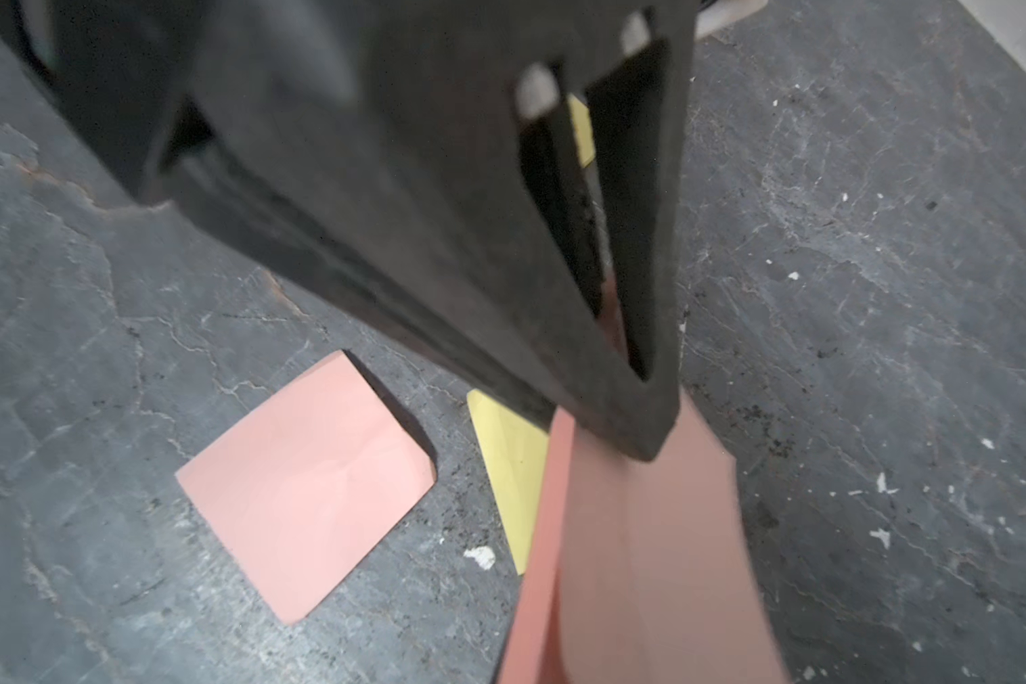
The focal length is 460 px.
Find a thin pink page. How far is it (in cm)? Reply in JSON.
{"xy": [313, 475], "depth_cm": 18.8}
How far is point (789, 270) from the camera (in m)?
0.262
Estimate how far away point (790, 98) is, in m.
0.300
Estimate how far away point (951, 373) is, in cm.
26.4
